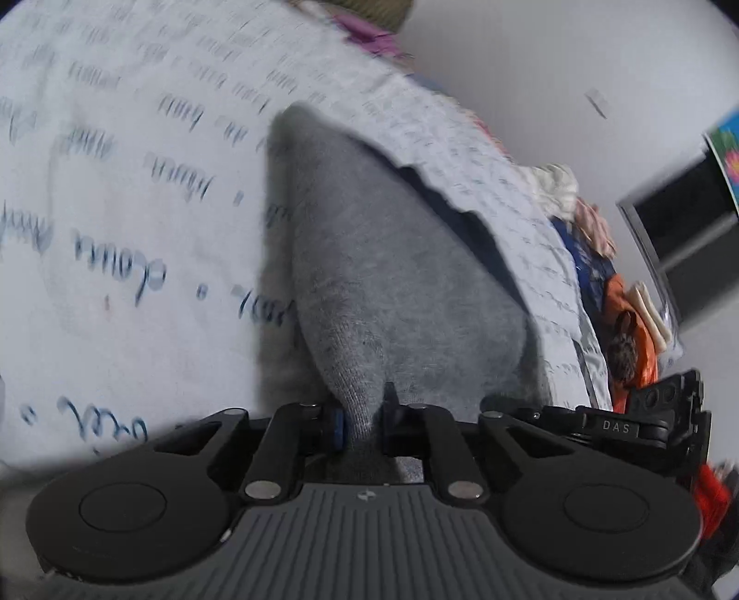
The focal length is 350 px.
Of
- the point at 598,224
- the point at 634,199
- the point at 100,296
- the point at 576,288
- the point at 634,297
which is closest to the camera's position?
the point at 100,296

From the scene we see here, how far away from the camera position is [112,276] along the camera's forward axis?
101 mm

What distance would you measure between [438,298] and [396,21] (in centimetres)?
210.3

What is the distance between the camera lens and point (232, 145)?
180 mm

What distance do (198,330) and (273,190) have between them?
0.102m

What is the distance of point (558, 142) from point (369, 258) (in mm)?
2042

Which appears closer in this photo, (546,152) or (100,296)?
(100,296)

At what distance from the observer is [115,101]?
0.416 feet

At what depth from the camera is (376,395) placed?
125 millimetres

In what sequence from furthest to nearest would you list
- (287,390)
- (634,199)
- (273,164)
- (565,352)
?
(634,199) > (565,352) > (273,164) > (287,390)

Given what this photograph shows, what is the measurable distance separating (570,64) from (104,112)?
7.195 ft

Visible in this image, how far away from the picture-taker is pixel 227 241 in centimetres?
14.7

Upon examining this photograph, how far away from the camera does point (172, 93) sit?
0.162 metres

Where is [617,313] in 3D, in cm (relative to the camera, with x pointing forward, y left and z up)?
(79.3, -72.6, -1.2)

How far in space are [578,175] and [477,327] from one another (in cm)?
202.3

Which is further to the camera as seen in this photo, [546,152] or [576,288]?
[546,152]

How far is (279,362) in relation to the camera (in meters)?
0.137

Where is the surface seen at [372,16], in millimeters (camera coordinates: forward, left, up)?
(1291, -39, 1508)

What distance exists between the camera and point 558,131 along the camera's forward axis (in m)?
1.561

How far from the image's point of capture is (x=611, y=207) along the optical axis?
64.26 inches

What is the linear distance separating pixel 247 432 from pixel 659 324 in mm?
1172

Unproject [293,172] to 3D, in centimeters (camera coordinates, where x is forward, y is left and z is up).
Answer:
(19.5, 4.3, 8.3)
